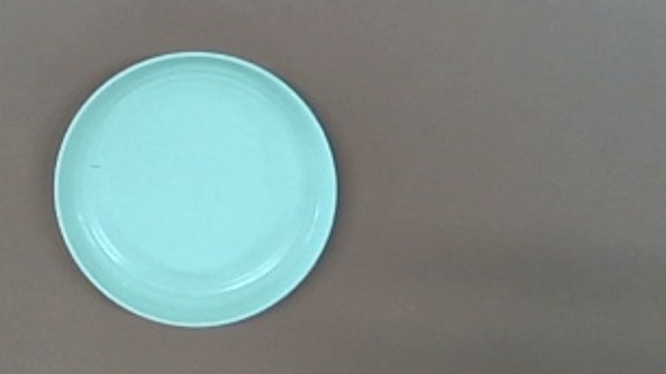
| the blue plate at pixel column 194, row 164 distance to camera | 61 centimeters |
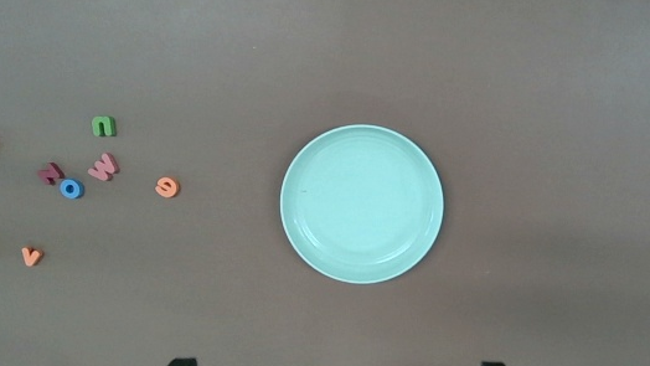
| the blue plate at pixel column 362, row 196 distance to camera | 60 centimeters |
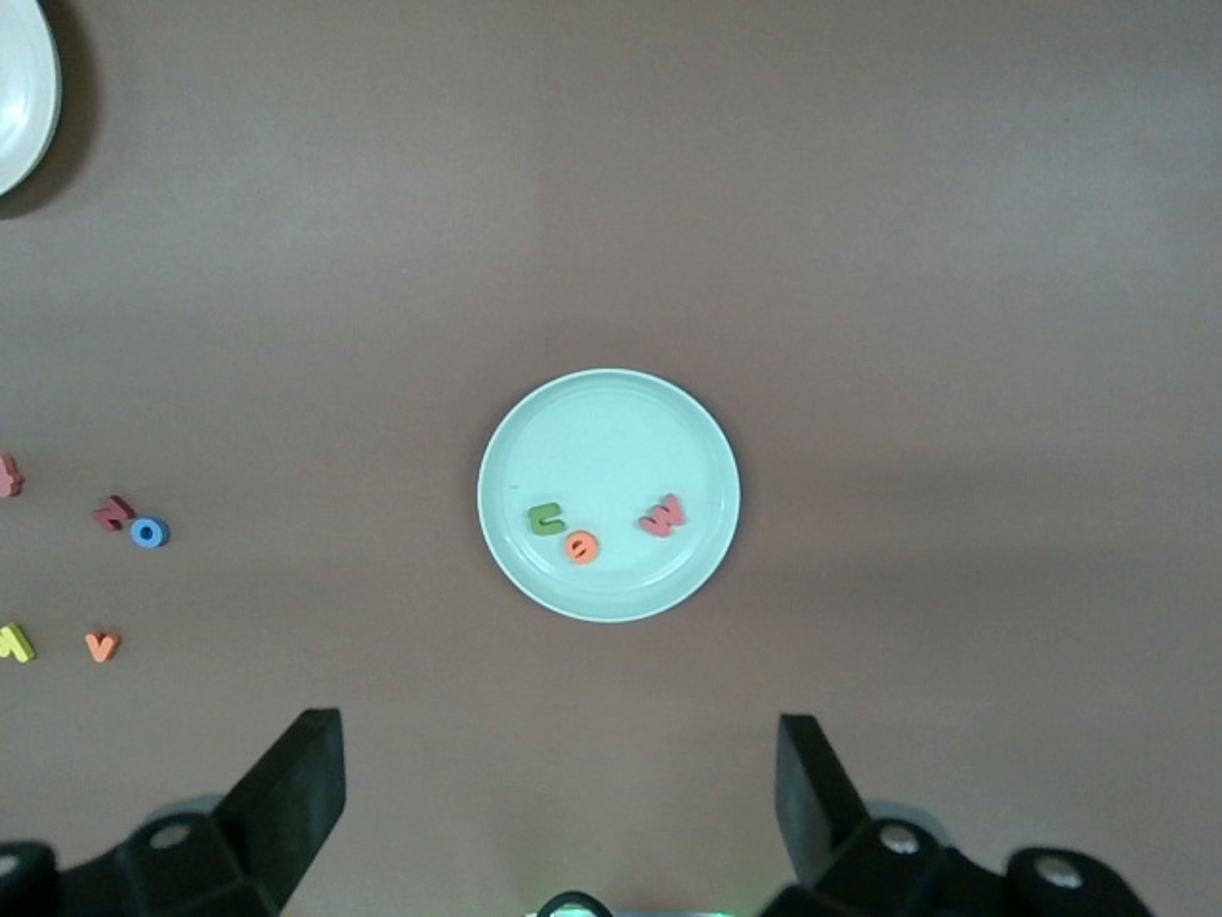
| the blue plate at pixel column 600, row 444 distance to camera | 57 centimeters |
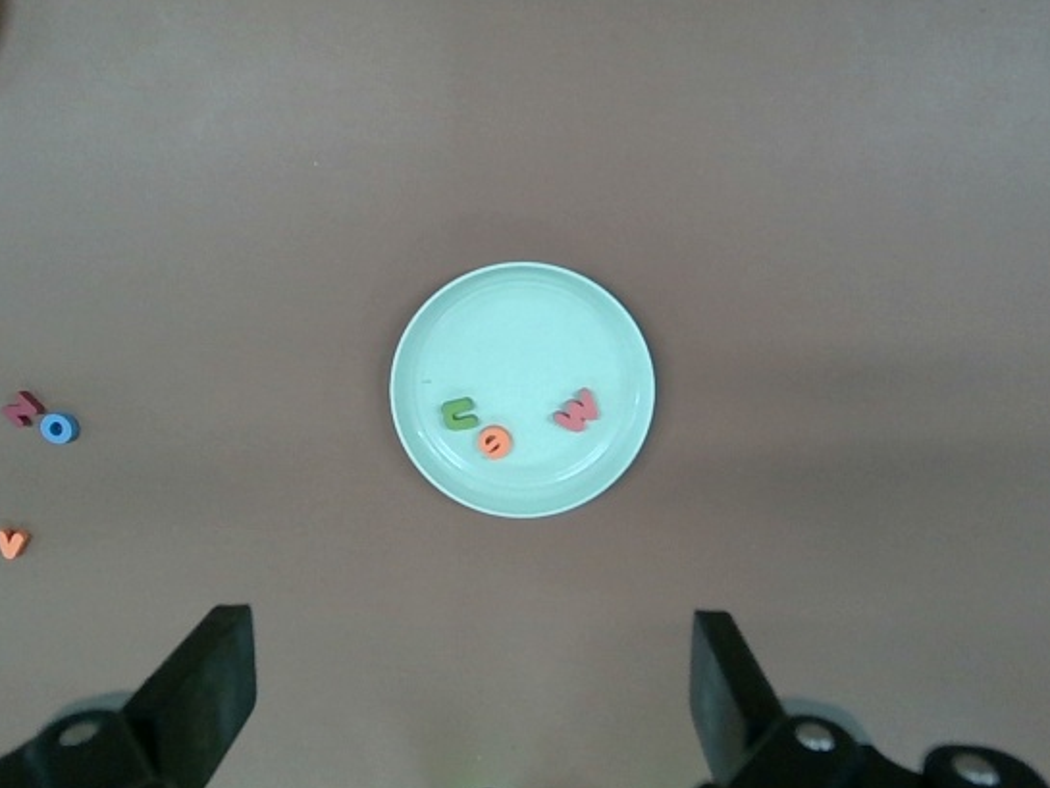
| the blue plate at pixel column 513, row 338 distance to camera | 57 centimeters |
